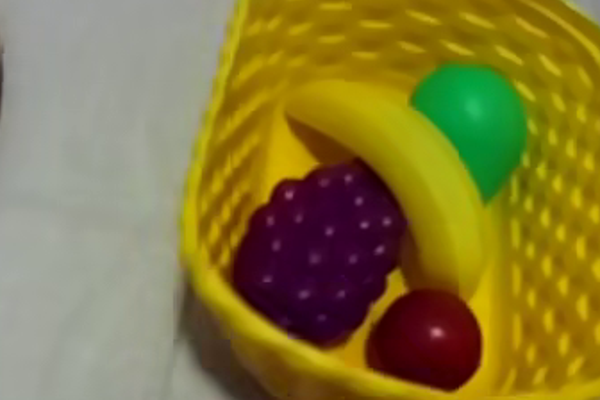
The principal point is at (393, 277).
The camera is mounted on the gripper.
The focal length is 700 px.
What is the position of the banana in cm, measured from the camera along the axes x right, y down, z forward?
(0.5, -4.8, 30.7)

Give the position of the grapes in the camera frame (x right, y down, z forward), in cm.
(-3.0, -1.3, 28.8)

